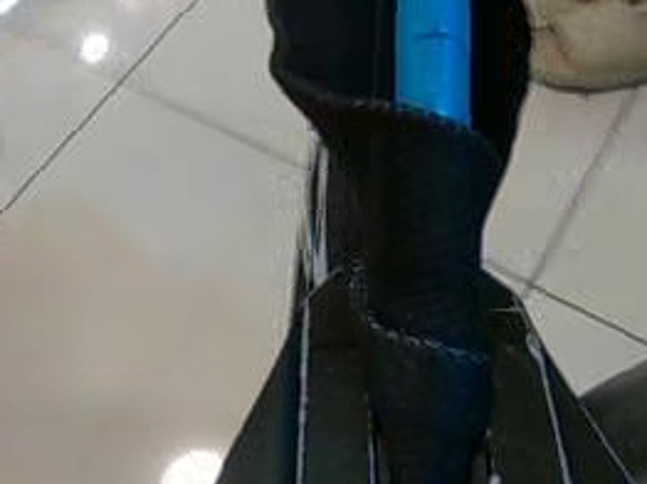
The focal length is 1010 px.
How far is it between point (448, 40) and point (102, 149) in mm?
1113

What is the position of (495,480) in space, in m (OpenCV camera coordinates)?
(0.012, 0.017, 0.072)

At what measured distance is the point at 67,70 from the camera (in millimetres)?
1214

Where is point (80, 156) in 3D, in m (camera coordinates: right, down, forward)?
(-0.284, -0.101, 1.154)

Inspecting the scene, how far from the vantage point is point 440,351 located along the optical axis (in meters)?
0.075

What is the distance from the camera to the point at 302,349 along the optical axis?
0.081 metres

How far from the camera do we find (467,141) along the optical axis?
0.078 metres

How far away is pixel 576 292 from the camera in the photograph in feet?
3.599

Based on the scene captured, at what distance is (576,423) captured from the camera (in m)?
0.078

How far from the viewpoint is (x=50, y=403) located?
100.7 cm

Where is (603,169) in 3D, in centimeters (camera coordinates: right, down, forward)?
(33.4, -8.9, 118.7)

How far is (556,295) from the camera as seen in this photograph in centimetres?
109.6

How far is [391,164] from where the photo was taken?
0.255 ft
